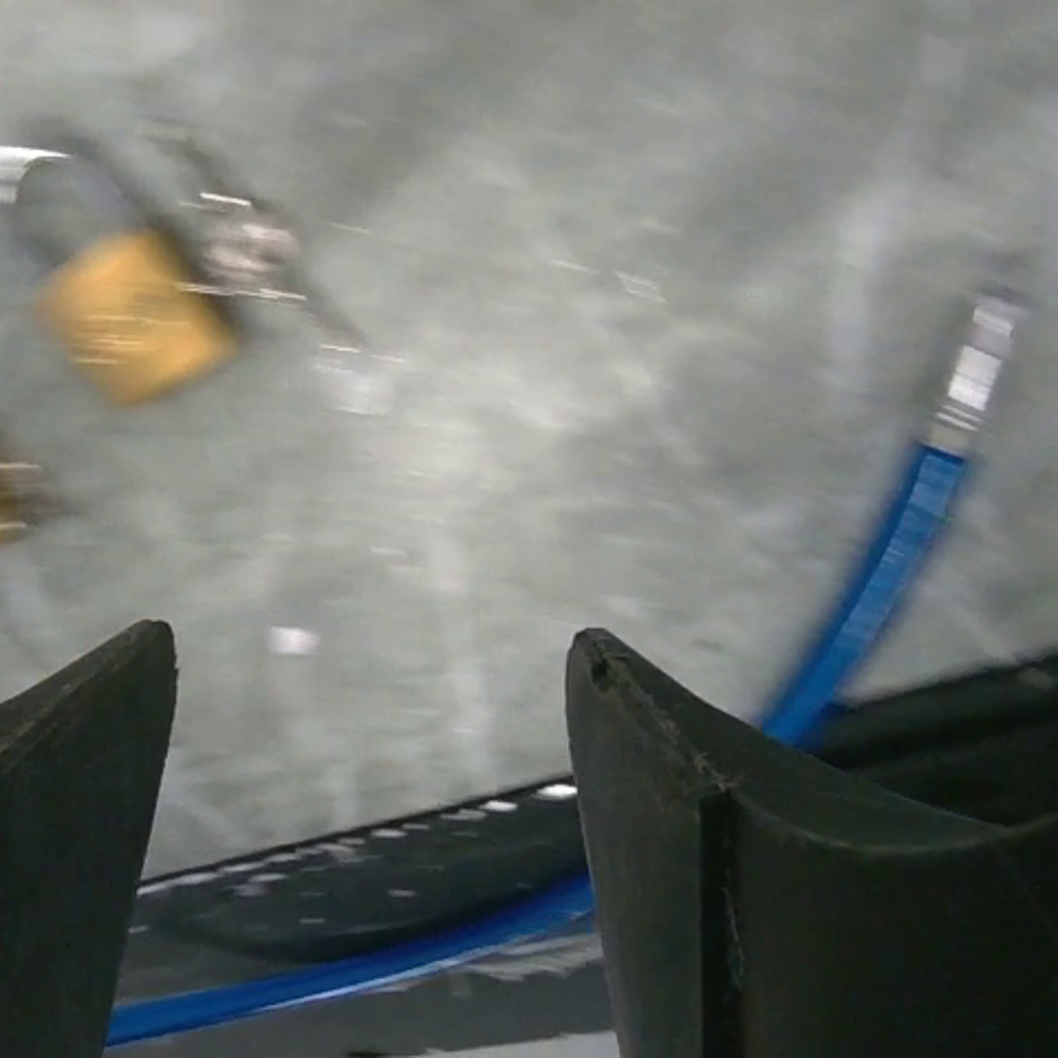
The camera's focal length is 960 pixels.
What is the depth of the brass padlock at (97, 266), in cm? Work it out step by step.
True size ~ 6.3 cm
Edges: (1, 146), (188, 380)
Size in pixels = sqrt((188 - 1)**2 + (380 - 146)**2) = 300 px
Distance = focal length * true size / size in pixels = 960 * 6.3 / 300 = 20.2 cm
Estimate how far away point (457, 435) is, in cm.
22.0
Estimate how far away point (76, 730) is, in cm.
10.5
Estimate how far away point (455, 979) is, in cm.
33.3
